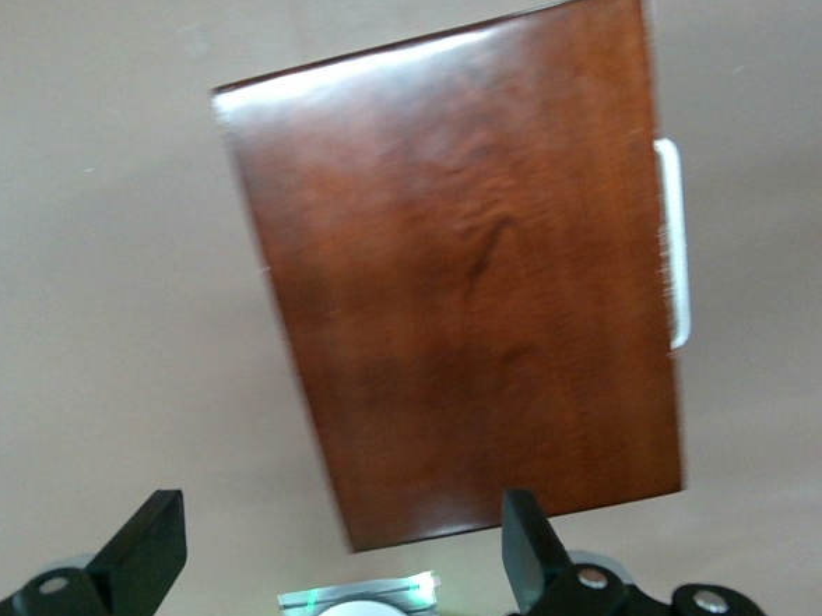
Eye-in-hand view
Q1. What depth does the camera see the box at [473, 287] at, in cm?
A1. About 35.2 centimeters

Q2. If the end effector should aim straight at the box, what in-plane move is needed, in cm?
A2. Right 7.1 centimeters, then up 5.8 centimeters

